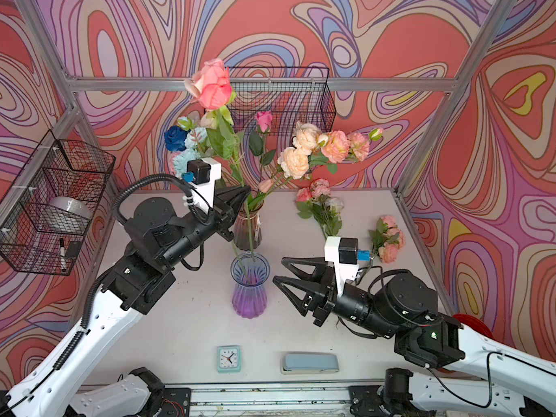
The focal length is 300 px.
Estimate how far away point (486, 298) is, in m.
0.831
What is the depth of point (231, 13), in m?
0.812
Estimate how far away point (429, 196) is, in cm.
110.7
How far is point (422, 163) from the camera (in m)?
1.144
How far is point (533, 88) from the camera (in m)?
0.700
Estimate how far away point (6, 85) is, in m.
0.705
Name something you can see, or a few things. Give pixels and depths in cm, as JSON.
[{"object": "cream carnation stem", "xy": [293, 161], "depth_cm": 71.6}, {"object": "pink carnation stem", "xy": [338, 147], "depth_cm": 70.6}, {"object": "pink tulip bud stem", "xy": [264, 186], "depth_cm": 83.2}, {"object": "small teal alarm clock", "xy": [228, 357], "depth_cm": 79.8}]
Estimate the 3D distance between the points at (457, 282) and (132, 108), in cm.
120.5
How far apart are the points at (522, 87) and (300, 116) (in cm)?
58.4
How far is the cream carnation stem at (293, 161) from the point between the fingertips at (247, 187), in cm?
20.2
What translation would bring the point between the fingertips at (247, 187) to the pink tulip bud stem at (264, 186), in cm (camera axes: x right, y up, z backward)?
4.7, 3.1, -26.7
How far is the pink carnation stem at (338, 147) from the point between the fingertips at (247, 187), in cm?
28.0
